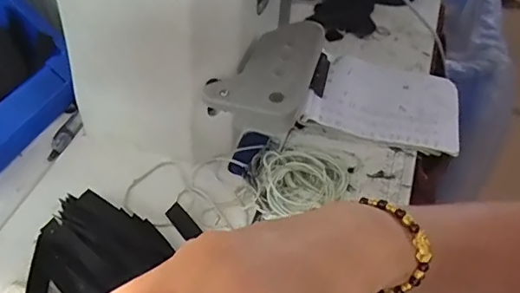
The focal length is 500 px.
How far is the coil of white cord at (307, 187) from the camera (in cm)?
41.9
